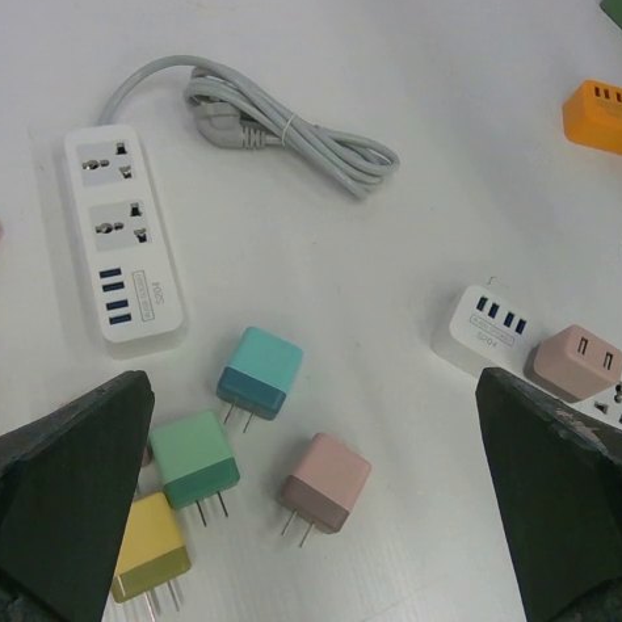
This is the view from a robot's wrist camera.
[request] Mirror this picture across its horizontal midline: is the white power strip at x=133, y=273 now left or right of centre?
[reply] left
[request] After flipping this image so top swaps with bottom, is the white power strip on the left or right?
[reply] left
